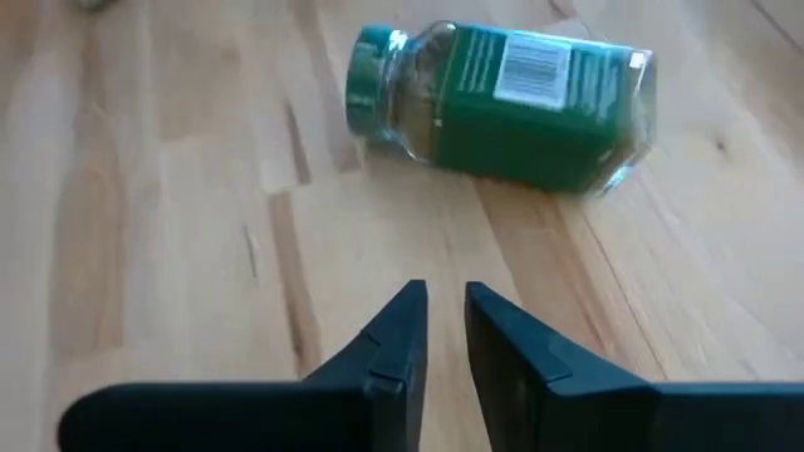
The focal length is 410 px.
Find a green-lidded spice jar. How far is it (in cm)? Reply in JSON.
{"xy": [511, 106], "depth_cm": 13.9}
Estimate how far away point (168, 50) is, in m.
0.209
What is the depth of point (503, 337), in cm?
7.4
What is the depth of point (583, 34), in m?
0.206
